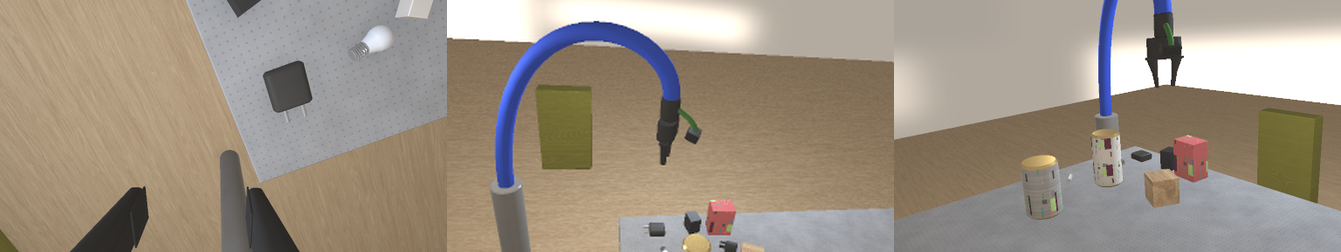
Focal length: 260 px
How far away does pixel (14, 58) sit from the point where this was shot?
The camera is 103.7 centimeters from pixel (14, 58).

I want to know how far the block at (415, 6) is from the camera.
It's roughly 23.8 centimeters from the lens.

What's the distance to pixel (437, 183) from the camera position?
It's about 126.3 centimeters away.

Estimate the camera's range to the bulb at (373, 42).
I'd estimate 24.6 centimeters.

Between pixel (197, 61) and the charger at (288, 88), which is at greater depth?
I'd go with pixel (197, 61).

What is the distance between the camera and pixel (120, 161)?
119.1 centimeters or so.

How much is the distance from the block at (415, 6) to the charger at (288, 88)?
Around 13.2 centimeters, point to point.

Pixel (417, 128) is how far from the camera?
About 116.9 centimeters from the camera.

